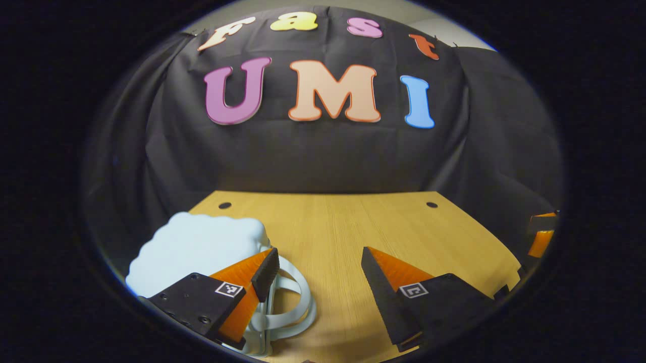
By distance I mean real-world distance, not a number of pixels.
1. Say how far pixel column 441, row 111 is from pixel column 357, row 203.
The segment joining pixel column 441, row 111 and pixel column 357, row 203 has a length of 62.5 cm.
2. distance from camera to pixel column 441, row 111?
From the viewpoint of this photo, pixel column 441, row 111 is 51.2 cm away.
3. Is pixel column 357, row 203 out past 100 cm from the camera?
no
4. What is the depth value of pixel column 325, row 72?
Measured from the camera, pixel column 325, row 72 is 46.6 cm away.
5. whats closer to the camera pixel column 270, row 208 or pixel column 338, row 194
For pixel column 270, row 208 versus pixel column 338, row 194, closer to the camera is pixel column 270, row 208.
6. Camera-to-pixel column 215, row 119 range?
The camera sees pixel column 215, row 119 at a depth of 49.0 cm.
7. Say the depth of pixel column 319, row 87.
The camera sees pixel column 319, row 87 at a depth of 48.8 cm.
